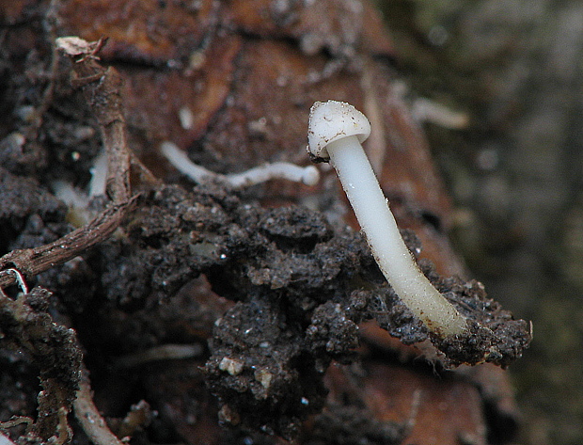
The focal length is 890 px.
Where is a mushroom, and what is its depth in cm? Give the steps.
Location: (375, 212)
Endpoints: (317, 103), (443, 336)
Size in the image = √((443 - 317)² + (336 - 103)²) = 265 px
Real size ≈ 2.1 cm
Depth = focal length × real size / size in the image = 890 × 2.1 / 265 = 7.1 cm
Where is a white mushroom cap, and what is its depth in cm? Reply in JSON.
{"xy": [334, 125], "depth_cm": 7.0}
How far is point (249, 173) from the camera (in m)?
0.091
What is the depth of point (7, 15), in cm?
9.0
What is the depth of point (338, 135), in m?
0.070
